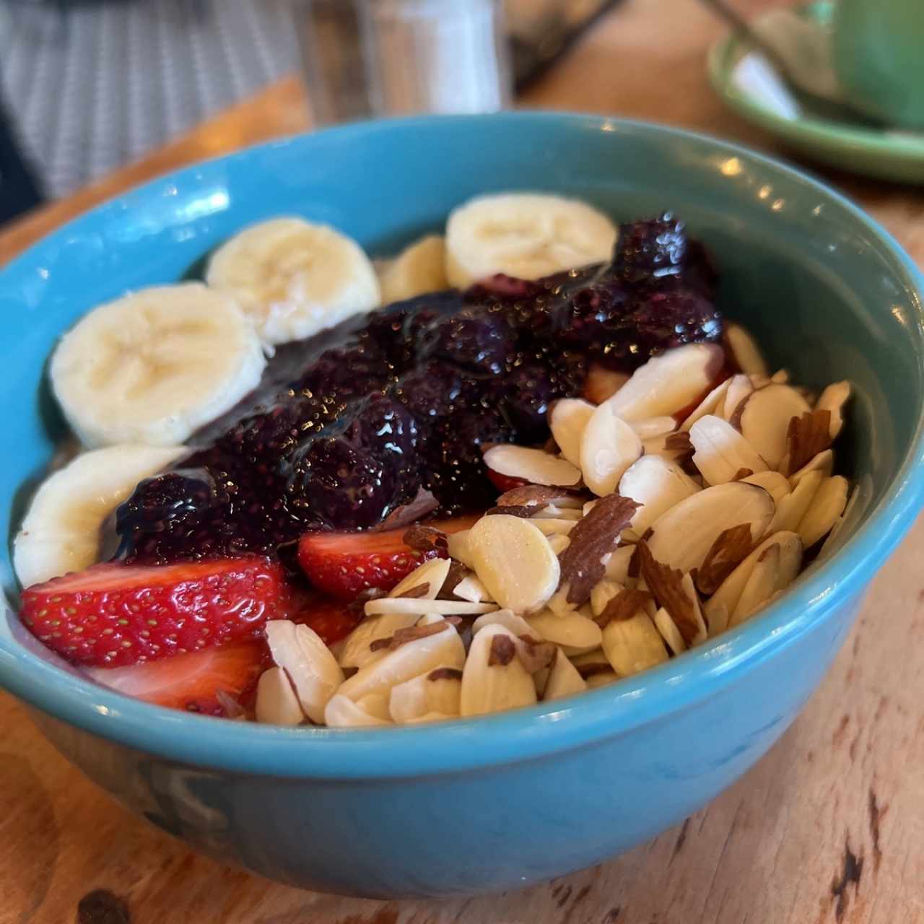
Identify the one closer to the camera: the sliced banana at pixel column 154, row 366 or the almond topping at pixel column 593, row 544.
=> The closer one is the almond topping.
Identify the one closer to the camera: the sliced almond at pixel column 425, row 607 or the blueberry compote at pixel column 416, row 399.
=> The closer one is the sliced almond.
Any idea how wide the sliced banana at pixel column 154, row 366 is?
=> 3.4 centimetres
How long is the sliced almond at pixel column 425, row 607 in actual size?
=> 1.7 centimetres end to end.
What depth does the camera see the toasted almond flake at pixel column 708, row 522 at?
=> That's 18.8 centimetres.
